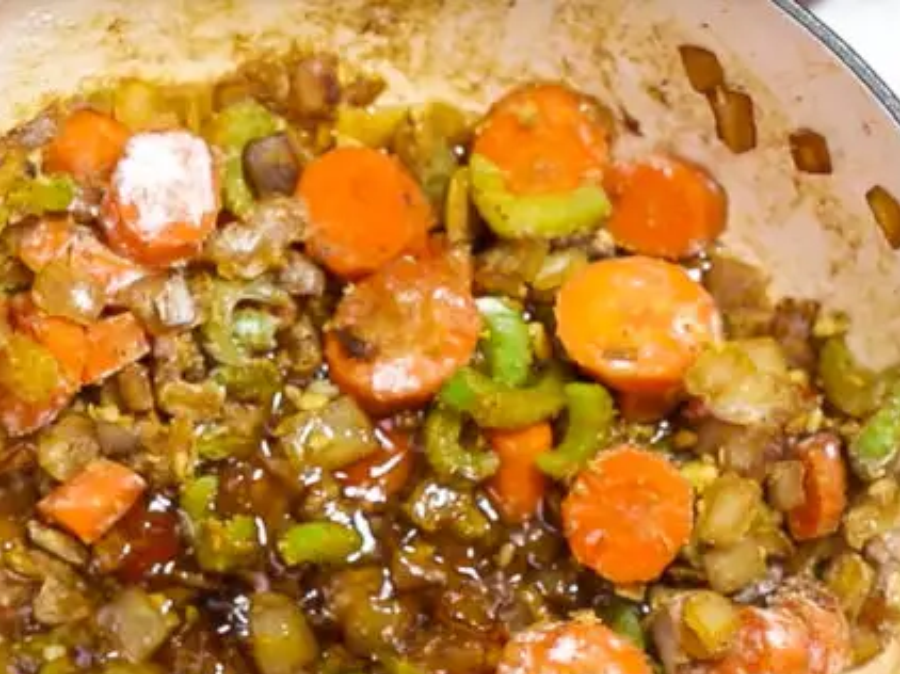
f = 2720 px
### Could you estimate how far the sliced carrot at pixel (x=634, y=321) is from the camera? Use a full sentence.
The distance between the lens and the sliced carrot at pixel (x=634, y=321) is 592 millimeters.

### What's the as-the-crow-flies distance from point (x=60, y=3) to the sliced carrot at pixel (x=634, y=321)? Use a full sentence.
The Euclidean distance from point (x=60, y=3) to the sliced carrot at pixel (x=634, y=321) measures 140 millimeters.

### In this picture, how far from the camera is point (x=376, y=126)? Tell me briefly.
The camera depth at point (x=376, y=126) is 612 millimeters.

### From where this photo was taken, how far away is point (x=60, y=3)? Tell me briefly.
The depth of point (x=60, y=3) is 574 millimeters.

### For this image, determine the depth of point (x=884, y=591). Use a full sentence.
The distance from the camera to point (x=884, y=591) comes out to 589 millimeters.

### From point (x=316, y=139), how far is point (x=884, y=591)? Tell me briefly.
The distance from point (x=316, y=139) to point (x=884, y=591) is 161 millimeters.

### how far away is point (x=316, y=139) from the camera in this shot
Use a full sentence.
From where the picture was taken, point (x=316, y=139) is about 610 millimeters away.

